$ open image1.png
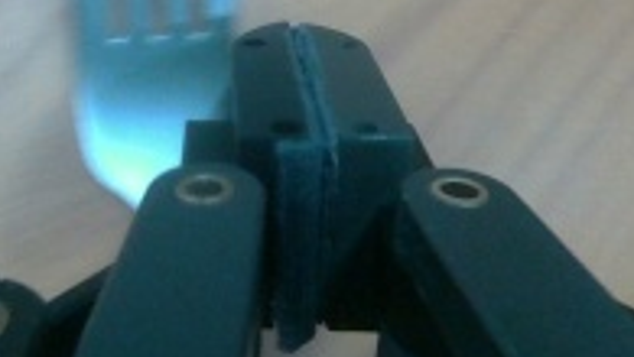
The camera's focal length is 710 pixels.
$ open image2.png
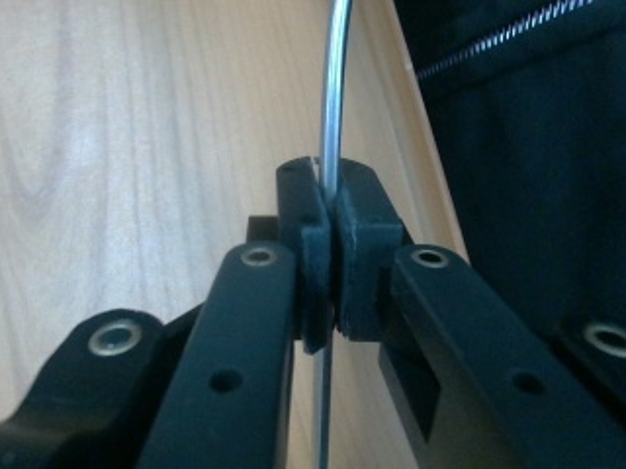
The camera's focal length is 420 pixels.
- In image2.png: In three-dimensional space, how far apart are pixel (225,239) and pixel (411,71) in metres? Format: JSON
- {"estimate_m": 0.09}
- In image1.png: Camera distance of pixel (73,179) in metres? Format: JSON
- {"estimate_m": 0.10}
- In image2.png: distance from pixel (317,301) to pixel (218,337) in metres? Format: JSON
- {"estimate_m": 0.03}
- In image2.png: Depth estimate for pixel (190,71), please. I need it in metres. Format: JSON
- {"estimate_m": 0.16}
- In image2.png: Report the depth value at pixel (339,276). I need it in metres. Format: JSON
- {"estimate_m": 0.08}
